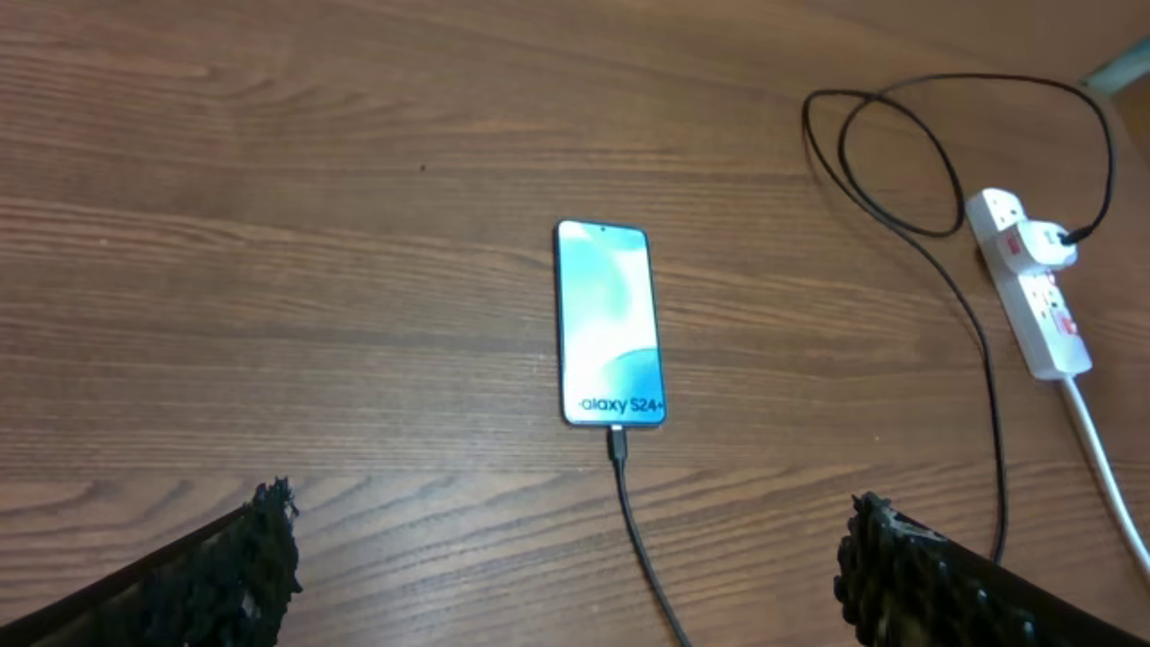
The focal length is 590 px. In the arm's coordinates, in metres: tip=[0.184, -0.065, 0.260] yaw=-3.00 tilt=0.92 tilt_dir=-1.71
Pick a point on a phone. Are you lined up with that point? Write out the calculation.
Phone: pixel (608, 329)
Going straight down, the gripper lands at: (407, 566)
Error right in the picture: about 0.121 m
Error up in the picture: about 0.159 m
Picture right, in the arm's axes = (cos(yaw), sin(yaw)) = (cos(-3.00), sin(-3.00)) = (-0.990, -0.141)
Picture up, in the arm's axes = (-sin(yaw), cos(yaw)) = (0.141, -0.990)
Move = error right * picture right + error up * picture up = 0.121 * (-0.990, -0.141) + 0.159 * (0.141, -0.990) = (-0.097, -0.174) m
New position = tip + move = (0.184, -0.065) + (-0.097, -0.174) = (0.087, -0.239) m
Length of the move = sqrt((-0.097)^2 + (-0.174)^2) = 0.199 m
Lined up (within 0.02 m)? 0.199 >= 0.02, so no
